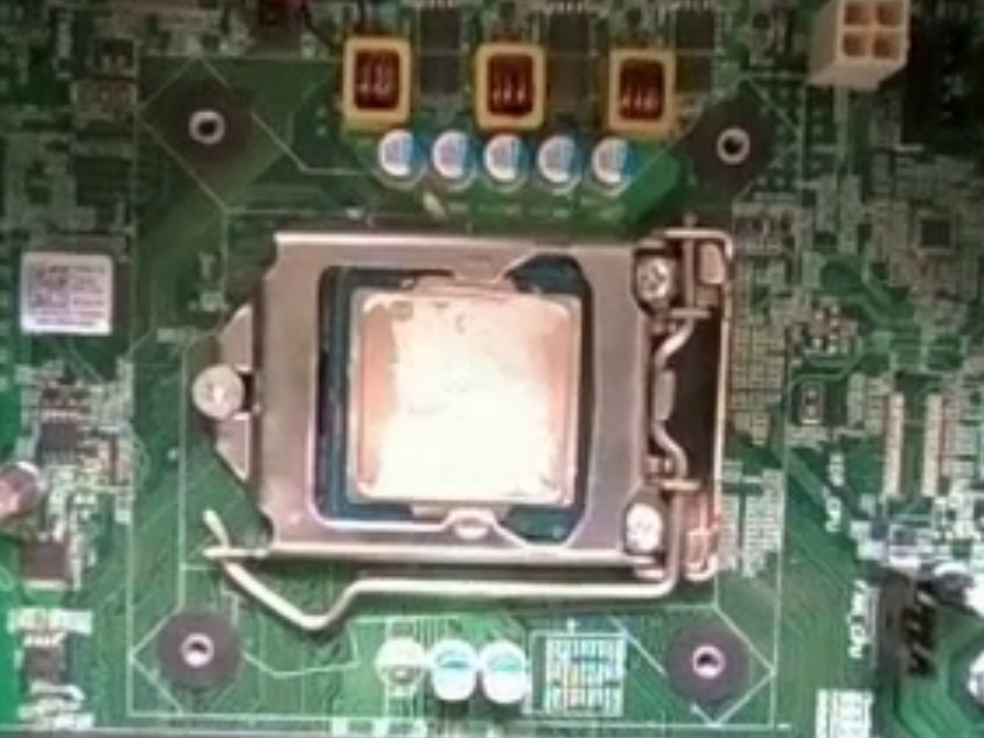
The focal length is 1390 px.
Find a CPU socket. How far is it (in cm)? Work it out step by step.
Position in the image: (470, 414)
Edge pixels: (212, 432), (719, 428)
Size in the image = sqrt((719 - 212)^2 + (432 - 428)^2) = 507 px
Actual size: about 7.3 cm
Distance = focal length * actual size / size in the image = 1390 * 7.3 / 507 = 20.0 cm
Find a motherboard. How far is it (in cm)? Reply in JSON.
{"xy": [337, 208], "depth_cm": 19.7}
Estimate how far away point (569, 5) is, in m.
0.196
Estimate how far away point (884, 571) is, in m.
0.205
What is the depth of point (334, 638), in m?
0.204
